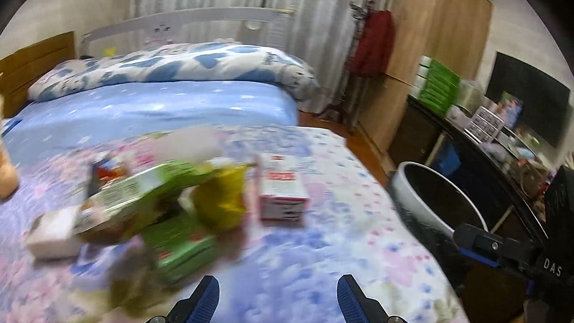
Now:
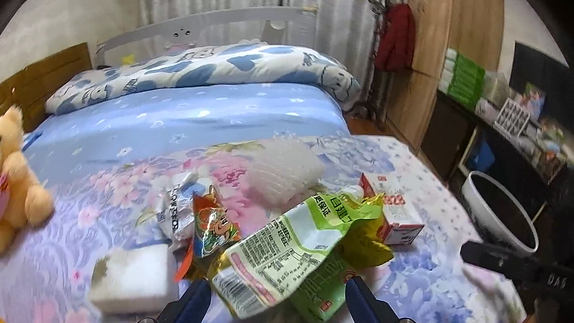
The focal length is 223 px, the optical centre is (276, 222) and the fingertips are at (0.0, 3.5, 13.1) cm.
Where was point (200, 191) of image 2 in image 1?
[109, 166]
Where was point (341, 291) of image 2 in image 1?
[183, 246]
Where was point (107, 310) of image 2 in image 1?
[36, 254]
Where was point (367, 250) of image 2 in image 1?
[218, 214]
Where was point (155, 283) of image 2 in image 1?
[63, 231]
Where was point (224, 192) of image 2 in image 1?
[137, 170]
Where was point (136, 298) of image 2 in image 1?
[50, 241]
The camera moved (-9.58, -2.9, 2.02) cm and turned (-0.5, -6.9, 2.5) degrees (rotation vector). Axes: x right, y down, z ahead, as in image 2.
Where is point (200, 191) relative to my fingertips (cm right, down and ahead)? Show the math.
Match in image 1: (109, 166)
Lens distortion: too large to triangulate
Depth ≈ 19.5 cm
Right of the camera ≈ -6.9 cm
Down from the camera ≈ -2.8 cm
From the fingertips = (right, down, depth) - fingertips = (-6.9, -2.8, 19.5) - (0.0, 3.5, 13.1) = (-6.9, -6.3, 6.4) cm
Between the fingers? no
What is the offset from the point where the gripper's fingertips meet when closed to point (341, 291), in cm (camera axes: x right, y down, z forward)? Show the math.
Match in image 1: (183, 246)
Lens distortion: too large to triangulate
Depth ≈ 14.6 cm
Right of the camera ≈ 4.6 cm
Down from the camera ≈ 4.8 cm
From the fingertips = (right, down, depth) - fingertips = (4.6, 4.8, 14.6) - (0.0, 3.5, 13.1) = (4.6, 1.3, 1.5) cm
Between the fingers? maybe
